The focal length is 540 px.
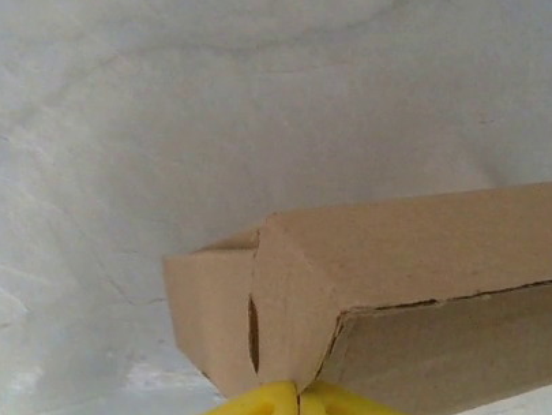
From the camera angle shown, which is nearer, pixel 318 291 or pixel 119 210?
pixel 318 291

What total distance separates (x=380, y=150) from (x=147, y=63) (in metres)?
0.12

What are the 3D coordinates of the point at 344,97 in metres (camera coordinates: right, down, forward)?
(0.034, -0.054, 0.264)

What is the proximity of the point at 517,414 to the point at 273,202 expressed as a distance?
0.21 metres

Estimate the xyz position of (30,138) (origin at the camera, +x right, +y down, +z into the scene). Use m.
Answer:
(-0.109, -0.030, 0.240)

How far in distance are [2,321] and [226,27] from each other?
17.2cm

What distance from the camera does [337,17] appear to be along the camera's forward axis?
10.06 inches

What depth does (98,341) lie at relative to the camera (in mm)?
265

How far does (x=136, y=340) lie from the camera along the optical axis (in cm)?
26.9

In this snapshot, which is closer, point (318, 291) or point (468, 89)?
point (318, 291)

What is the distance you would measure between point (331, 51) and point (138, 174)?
109mm

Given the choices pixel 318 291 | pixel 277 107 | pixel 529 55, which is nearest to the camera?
pixel 318 291

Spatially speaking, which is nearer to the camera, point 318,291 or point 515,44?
point 318,291

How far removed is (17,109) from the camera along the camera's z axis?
9.33 inches

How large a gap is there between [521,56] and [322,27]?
11.1 centimetres

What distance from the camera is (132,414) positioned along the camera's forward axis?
0.907 ft

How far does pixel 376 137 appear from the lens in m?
0.27

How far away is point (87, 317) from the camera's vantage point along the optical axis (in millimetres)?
262

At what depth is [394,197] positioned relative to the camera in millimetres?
281

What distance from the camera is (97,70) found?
0.788 feet

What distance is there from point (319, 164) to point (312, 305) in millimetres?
185

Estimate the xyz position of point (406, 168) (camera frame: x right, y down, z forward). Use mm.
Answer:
(69, -20, 279)

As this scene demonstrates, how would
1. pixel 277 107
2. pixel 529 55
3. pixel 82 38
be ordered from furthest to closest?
1. pixel 529 55
2. pixel 277 107
3. pixel 82 38
